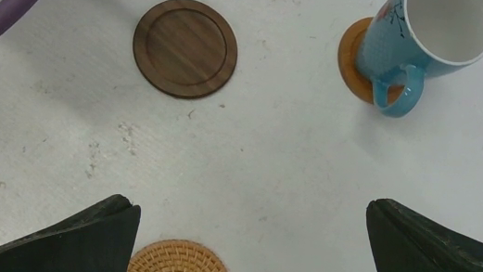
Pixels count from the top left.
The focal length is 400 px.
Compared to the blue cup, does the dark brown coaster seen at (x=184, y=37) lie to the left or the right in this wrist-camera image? left
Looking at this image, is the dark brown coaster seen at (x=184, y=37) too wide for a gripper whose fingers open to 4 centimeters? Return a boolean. true
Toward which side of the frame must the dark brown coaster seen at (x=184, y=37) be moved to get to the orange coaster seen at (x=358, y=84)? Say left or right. right
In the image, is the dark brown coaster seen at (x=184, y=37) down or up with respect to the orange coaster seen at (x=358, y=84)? up
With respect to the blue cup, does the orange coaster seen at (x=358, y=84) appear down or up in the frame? down
